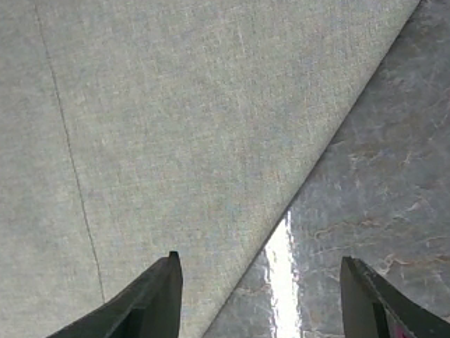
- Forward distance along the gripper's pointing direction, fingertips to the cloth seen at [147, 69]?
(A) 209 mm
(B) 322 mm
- (A)
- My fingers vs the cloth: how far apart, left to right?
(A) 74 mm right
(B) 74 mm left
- (B)
